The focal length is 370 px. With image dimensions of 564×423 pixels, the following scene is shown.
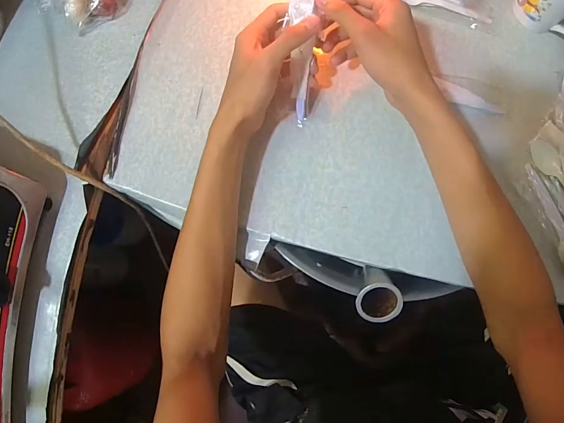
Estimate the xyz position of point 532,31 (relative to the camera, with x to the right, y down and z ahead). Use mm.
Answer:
(354, -246, 384)

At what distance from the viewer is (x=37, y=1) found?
1.373ft

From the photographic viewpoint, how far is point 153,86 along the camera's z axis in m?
0.43

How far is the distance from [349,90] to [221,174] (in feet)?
0.59

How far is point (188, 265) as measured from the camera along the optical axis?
354 mm

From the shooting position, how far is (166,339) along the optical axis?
13.72 inches

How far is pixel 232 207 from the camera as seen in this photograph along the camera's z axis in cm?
37.0

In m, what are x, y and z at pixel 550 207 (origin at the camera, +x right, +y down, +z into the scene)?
(0.315, 0.004, 0.351)

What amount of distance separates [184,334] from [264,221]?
0.15m

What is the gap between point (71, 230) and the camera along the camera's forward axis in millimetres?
413

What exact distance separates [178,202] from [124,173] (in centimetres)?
8.2

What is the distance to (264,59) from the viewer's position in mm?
300

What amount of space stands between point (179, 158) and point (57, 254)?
21.0 cm

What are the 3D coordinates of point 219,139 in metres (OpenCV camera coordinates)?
(-0.060, -0.067, 0.339)

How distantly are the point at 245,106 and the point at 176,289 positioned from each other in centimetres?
19.0

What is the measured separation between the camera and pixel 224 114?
1.099 ft

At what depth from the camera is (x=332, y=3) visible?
302 mm
